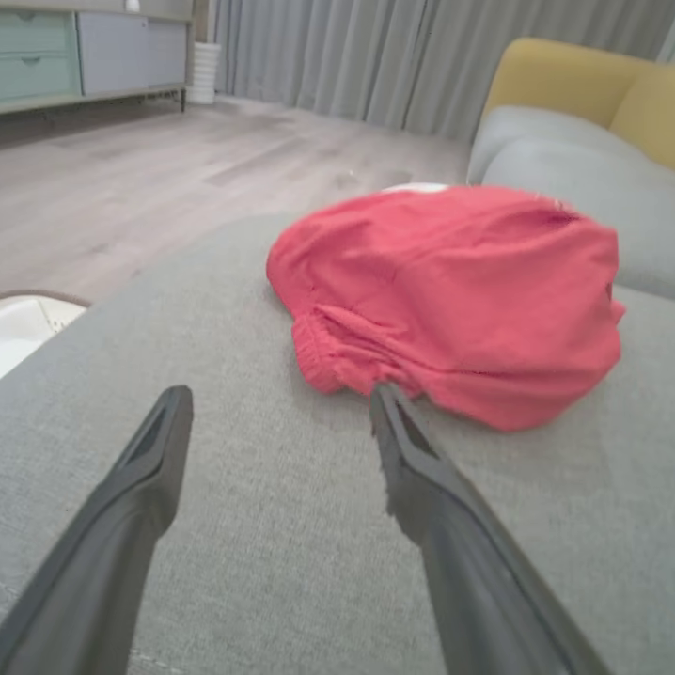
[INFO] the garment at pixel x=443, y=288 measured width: 21.4 centimeters
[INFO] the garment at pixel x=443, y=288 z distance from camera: 23.7 centimeters
